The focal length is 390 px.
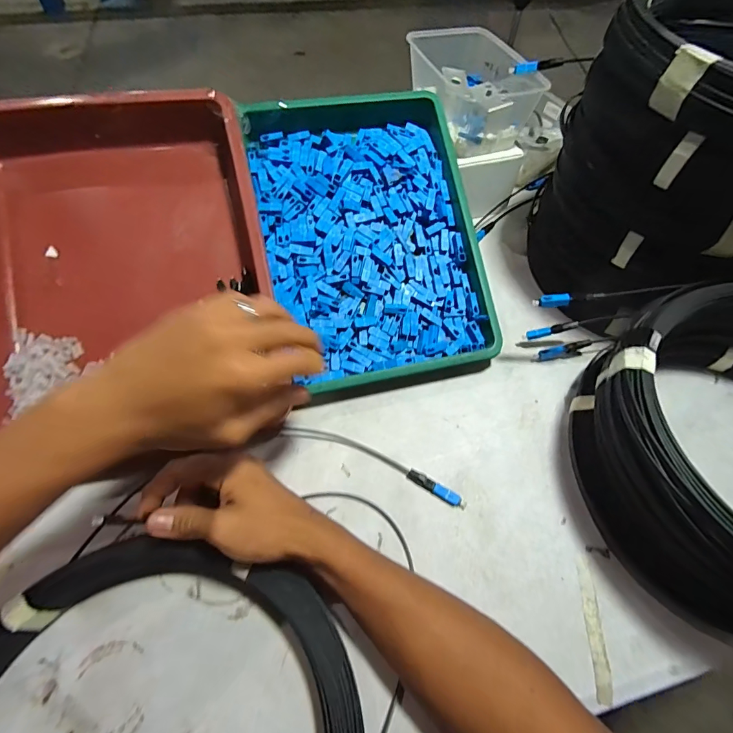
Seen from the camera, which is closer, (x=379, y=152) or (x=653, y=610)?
(x=653, y=610)

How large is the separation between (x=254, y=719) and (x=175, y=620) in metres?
0.094

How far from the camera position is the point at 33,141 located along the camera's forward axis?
0.422 metres

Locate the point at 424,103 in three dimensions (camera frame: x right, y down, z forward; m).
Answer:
(0.069, -0.300, 0.461)

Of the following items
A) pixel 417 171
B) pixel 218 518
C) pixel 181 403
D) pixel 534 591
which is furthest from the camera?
pixel 417 171

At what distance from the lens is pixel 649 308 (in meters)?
0.337

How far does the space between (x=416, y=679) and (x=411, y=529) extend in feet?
0.369

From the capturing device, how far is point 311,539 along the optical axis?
10.82 inches

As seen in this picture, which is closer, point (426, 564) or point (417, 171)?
point (426, 564)

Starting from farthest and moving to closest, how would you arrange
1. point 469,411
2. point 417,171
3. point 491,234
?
point 491,234
point 417,171
point 469,411

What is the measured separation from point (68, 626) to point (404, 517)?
0.899 ft

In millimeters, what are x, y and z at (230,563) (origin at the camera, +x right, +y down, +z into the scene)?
(-101, 149, 292)

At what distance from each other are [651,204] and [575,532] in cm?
29.9

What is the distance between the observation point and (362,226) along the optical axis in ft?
1.455

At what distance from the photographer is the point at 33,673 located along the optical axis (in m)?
0.286

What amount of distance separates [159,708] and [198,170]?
1.614 feet

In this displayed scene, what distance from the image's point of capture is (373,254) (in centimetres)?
43.3

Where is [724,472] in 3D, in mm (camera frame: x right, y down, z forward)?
(355, 105, 359)

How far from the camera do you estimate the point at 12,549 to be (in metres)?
0.329

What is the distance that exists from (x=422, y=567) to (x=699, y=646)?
0.735ft

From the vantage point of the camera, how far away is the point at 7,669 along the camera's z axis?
0.289 meters

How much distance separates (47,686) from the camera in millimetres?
282

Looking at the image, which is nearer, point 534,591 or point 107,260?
point 534,591
